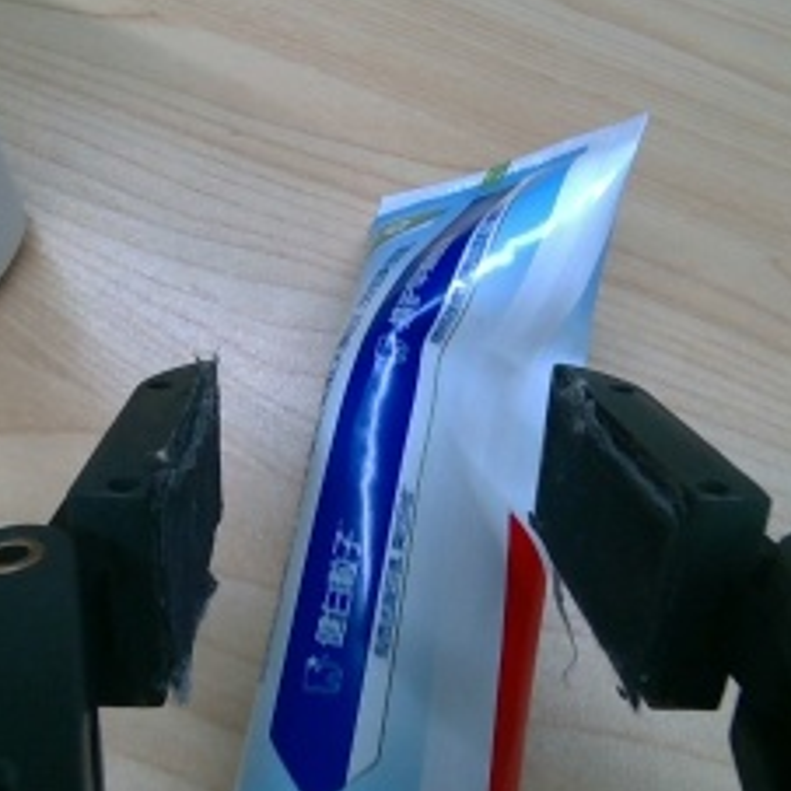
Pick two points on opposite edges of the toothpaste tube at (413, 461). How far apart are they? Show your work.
Real size ~ 3.1 cm
Endpoints: (316, 443), (533, 484)
Size in pixels = sqrt((533 - 316)**2 + (484 - 443)**2) = 221 px
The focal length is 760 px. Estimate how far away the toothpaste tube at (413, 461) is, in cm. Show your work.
Distance = focal length * real size / size in pixels = 760 * 3.1 / 221 = 10.7 cm
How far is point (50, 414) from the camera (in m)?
0.15
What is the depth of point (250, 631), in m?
0.13
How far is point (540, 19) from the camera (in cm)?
19.6
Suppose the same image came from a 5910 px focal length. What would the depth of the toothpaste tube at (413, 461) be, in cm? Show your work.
Distance = focal length * real size / size in pixels = 5910 * 3.1 / 221 = 82.9 cm
